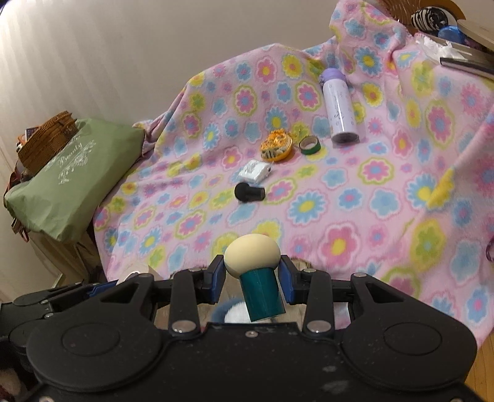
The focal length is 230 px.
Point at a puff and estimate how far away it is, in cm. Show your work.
Pixel: (253, 251)
Endpoints: (224, 261), (277, 246)
Span in pixels = √((277 − 224)² + (261 − 246)²) = 55 px
True span ≈ 3.2 cm
Distance = focal length × true span / span in pixels = 230 × 3.2 / 55 = 13.4 cm
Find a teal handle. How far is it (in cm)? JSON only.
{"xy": [262, 295], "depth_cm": 11.6}
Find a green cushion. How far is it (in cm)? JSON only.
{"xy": [66, 176], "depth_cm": 49.0}
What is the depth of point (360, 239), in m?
0.27
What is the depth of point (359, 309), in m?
0.07
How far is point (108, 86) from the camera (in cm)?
64.1
